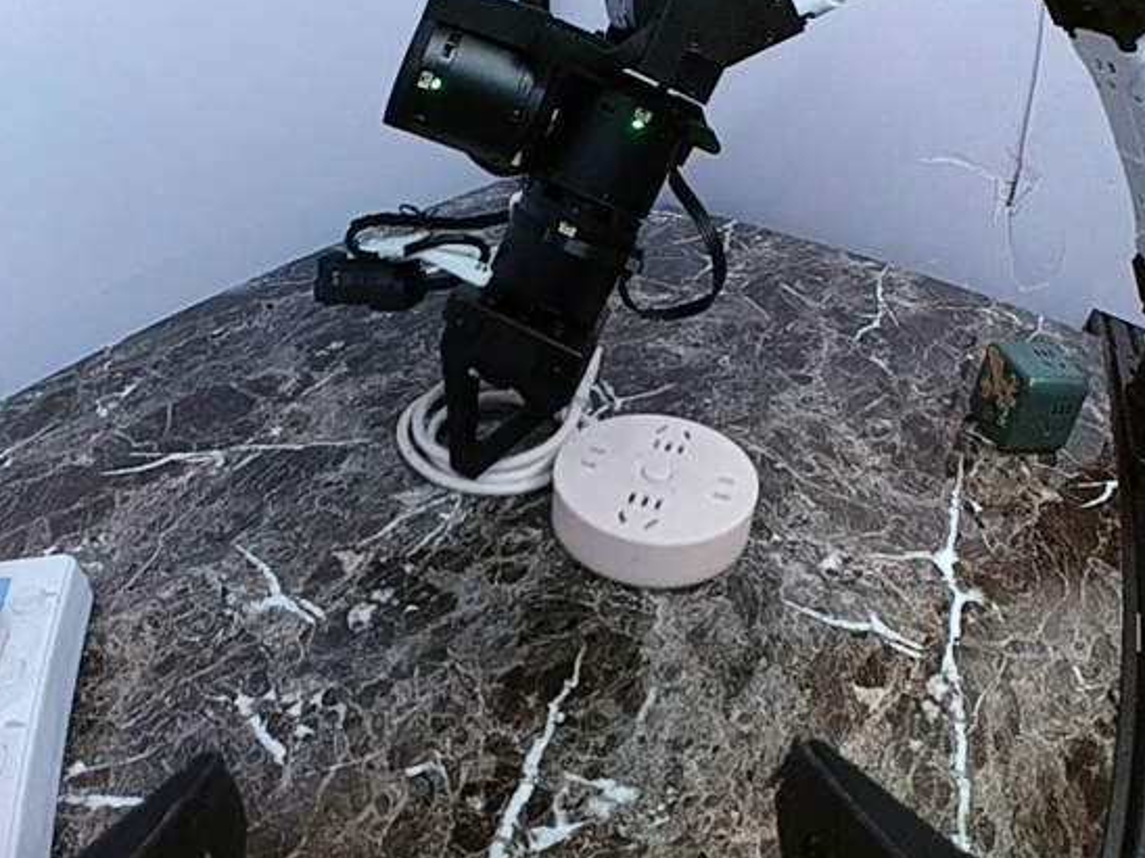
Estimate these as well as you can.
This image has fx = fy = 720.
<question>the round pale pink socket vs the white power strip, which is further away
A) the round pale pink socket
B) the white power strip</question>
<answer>A</answer>
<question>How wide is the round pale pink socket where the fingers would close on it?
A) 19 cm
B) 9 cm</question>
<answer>B</answer>
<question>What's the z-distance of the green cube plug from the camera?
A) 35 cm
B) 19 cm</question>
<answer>A</answer>
